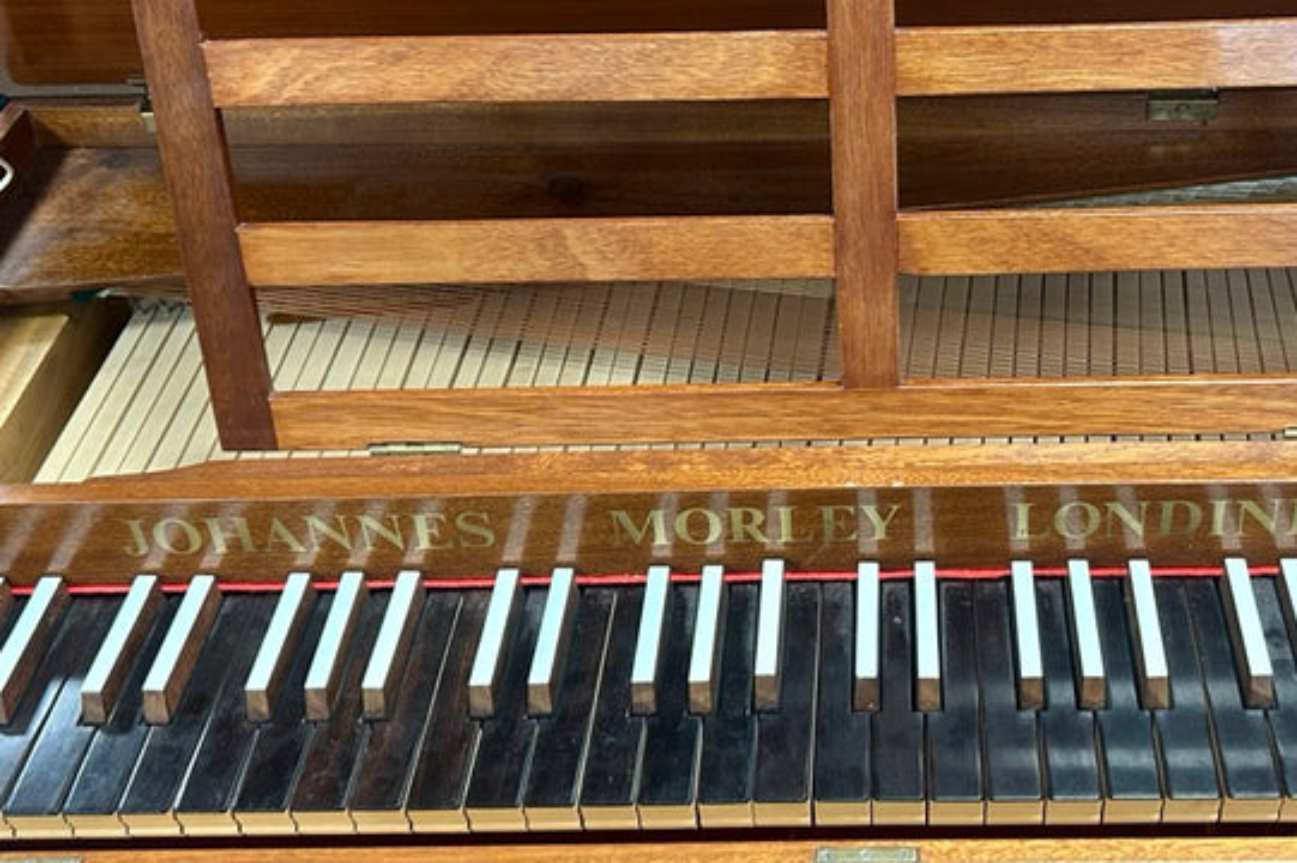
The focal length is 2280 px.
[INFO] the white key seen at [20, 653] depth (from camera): 98.5 centimeters
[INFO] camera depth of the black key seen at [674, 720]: 97.1 centimeters
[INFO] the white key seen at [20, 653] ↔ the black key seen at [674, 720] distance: 28.5 centimeters
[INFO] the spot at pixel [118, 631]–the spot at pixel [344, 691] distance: 10.3 centimeters
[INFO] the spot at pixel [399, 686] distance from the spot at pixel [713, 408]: 18.7 centimeters
